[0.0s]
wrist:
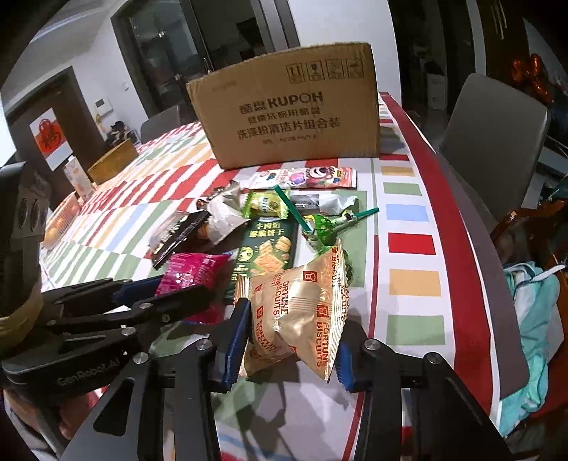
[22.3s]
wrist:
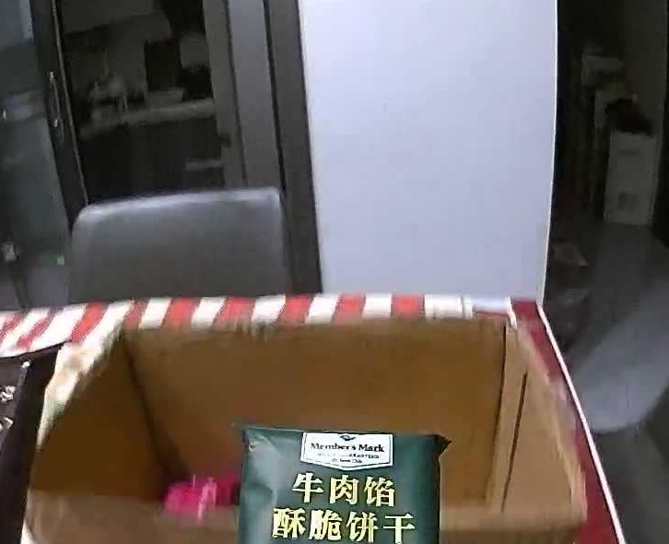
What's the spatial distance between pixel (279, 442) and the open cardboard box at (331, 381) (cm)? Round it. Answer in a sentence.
The distance from pixel (279, 442) to the open cardboard box at (331, 381) is 20 cm.
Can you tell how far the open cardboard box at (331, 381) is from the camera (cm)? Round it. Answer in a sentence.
The open cardboard box at (331, 381) sits 32 cm from the camera.
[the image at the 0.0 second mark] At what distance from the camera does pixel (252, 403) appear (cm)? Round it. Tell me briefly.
Pixel (252, 403) lies at roughly 11 cm from the camera.
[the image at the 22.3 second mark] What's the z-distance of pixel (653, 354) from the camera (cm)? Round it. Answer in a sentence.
Relative to the camera, pixel (653, 354) sits at a depth of 188 cm.
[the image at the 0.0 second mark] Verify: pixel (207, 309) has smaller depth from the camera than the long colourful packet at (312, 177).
Yes
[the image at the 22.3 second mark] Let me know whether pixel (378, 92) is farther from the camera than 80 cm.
Yes
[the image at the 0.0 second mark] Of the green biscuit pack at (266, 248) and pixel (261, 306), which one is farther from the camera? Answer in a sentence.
Out of pixel (261, 306) and the green biscuit pack at (266, 248), the one further from the camera is the green biscuit pack at (266, 248).
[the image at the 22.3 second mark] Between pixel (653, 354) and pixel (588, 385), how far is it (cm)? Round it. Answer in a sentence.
The actual distance between pixel (588, 385) and pixel (653, 354) is close to 40 cm.
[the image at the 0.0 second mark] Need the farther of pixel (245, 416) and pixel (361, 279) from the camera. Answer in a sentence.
Of pixel (245, 416) and pixel (361, 279), the one sitting further away is pixel (361, 279).
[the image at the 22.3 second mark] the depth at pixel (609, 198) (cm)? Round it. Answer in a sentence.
Seen from the camera, pixel (609, 198) lies at a depth of 323 cm.
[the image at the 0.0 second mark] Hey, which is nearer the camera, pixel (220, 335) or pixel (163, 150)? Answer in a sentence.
Measured from the camera, the closer of pixel (220, 335) and pixel (163, 150) is pixel (220, 335).
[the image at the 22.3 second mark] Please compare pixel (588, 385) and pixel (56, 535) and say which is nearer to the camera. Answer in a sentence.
Between pixel (588, 385) and pixel (56, 535), the one closer to the camera is pixel (56, 535).
